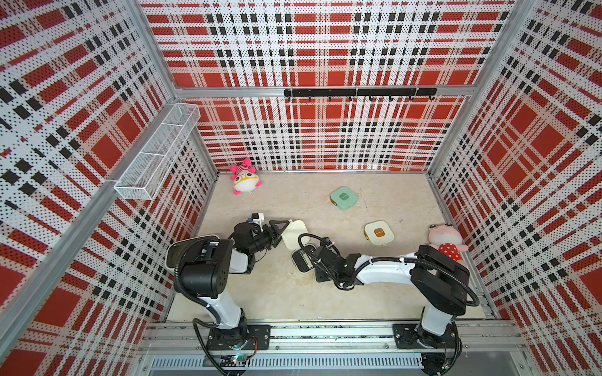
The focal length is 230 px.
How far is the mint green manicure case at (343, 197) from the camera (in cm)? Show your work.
Edges: (334, 188), (352, 206)
Real span ~ 12.9 cm
Span in the image = sqrt((352 - 334)**2 + (206 - 188)**2) = 25 px
Depth = focal length * real span / span in the image = 230 * 12.9 / 25 = 118.7 cm
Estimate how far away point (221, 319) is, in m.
0.589
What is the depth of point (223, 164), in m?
1.238
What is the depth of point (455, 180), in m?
1.091
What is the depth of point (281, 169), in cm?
129.1
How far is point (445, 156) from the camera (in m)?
1.142
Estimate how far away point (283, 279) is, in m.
0.873
